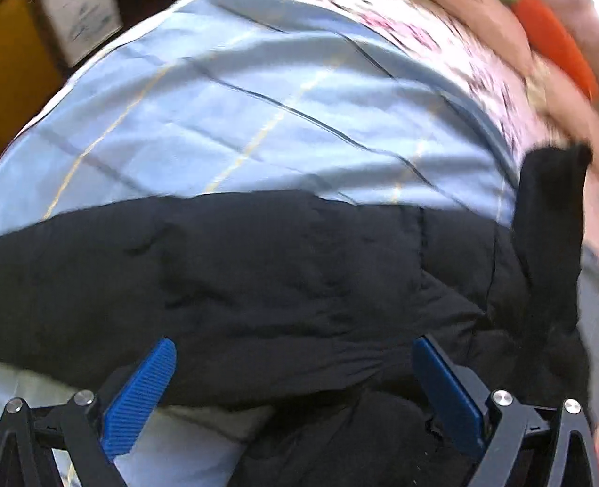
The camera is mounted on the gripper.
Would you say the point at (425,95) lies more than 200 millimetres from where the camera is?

yes

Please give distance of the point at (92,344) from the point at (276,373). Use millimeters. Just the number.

134

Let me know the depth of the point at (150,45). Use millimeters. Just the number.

282

